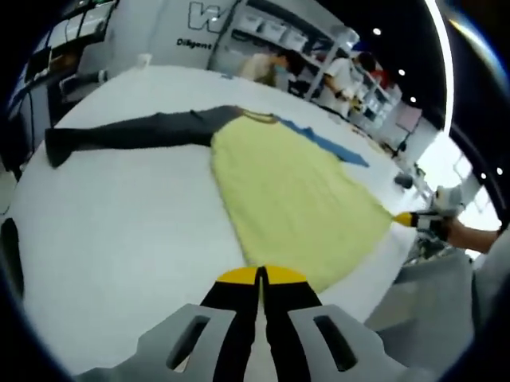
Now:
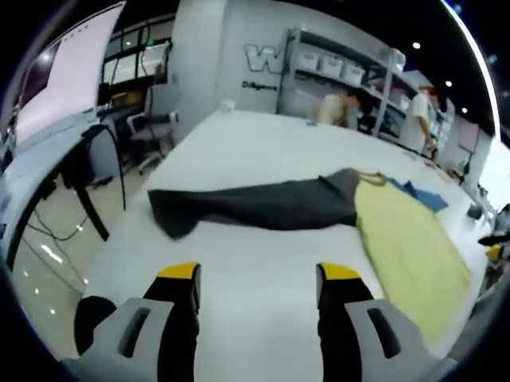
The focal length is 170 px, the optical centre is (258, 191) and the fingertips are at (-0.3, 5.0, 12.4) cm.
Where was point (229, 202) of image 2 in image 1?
[99, 130]
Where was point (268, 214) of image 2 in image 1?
[125, 137]
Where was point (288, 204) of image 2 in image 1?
[145, 128]
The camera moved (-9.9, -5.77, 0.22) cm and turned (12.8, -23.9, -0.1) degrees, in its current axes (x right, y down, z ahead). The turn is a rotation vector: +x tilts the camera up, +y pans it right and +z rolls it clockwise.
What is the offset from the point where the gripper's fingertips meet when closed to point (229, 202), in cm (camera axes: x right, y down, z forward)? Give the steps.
Same point in image 1: (99, 130)
Lens distortion: too large to triangulate
Estimated depth: about 23.6 cm
Right of the camera = (x - centre x) * depth / focal length = (229 - 258) * 23.6 / 170 = -4.0 cm
Down from the camera = (y - centre y) * depth / focal length = (202 - 191) * 23.6 / 170 = 1.5 cm
Offset = (right, down, depth) - fingertips = (-4.0, 1.5, 23.6) - (-0.3, 5.0, 12.4) = (-3.7, -3.5, 11.2) cm
If I closed now, would that point be between the fingertips? no
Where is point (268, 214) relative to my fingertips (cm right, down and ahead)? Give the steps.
Same point in image 1: (125, 137)
Lens distortion: too large to triangulate
Estimated depth: about 23.4 cm
Right of the camera = (x - centre x) * depth / focal length = (268 - 258) * 23.4 / 170 = 1.4 cm
Down from the camera = (y - centre y) * depth / focal length = (214 - 191) * 23.4 / 170 = 3.2 cm
Offset = (right, down, depth) - fingertips = (1.4, 3.2, 23.4) - (-0.3, 5.0, 12.4) = (1.7, -1.8, 11.0) cm
If I closed now, would that point be between the fingertips? no
